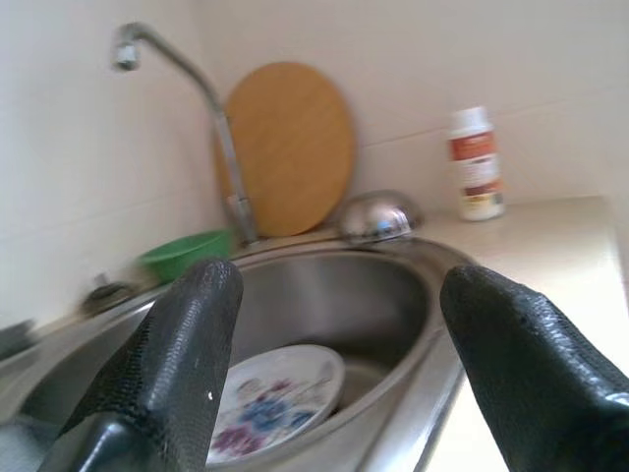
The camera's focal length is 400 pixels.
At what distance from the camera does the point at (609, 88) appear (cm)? 45.6 centimeters
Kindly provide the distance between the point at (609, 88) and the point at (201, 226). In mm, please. 621 millimeters
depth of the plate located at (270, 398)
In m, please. 0.508 meters
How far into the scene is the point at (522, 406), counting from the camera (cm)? 6.8 centimeters
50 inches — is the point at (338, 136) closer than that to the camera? yes
